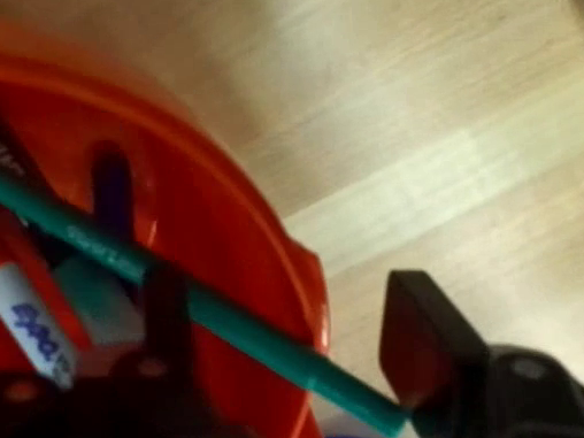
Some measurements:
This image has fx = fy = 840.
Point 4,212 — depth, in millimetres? 172 mm or so.
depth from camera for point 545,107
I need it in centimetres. Somewhere near 24.7 cm.
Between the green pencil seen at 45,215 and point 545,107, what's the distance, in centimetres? Just about 14.7 cm.
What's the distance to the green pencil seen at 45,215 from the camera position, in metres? It's 0.162 m away.
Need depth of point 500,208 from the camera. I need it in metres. About 0.262 m from the camera.
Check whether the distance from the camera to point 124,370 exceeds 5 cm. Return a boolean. true
